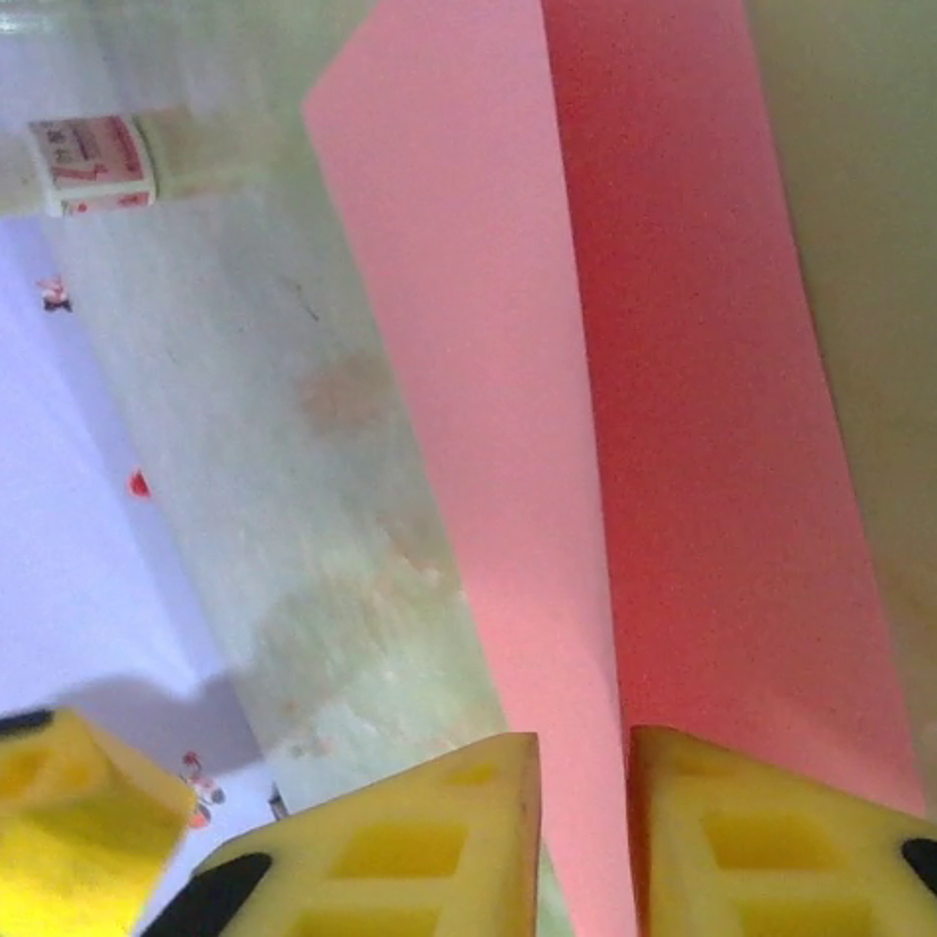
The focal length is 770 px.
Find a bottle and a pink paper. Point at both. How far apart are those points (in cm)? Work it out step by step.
Bottle: pixel (121, 160), depth ≈ 24.9 cm
Pink paper: pixel (432, 119), depth ≈ 11.7 cm
Offset across the image ≈ 13.4 cm
Depth offset = 24.9 - 11.7 = 13.2 cm
Distance = √(offset across the image² + depth offset²) = √(13.4² + 13.2²) = 18.8 cm
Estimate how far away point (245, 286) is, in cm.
22.2
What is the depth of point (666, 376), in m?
0.10
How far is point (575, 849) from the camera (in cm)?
17.3
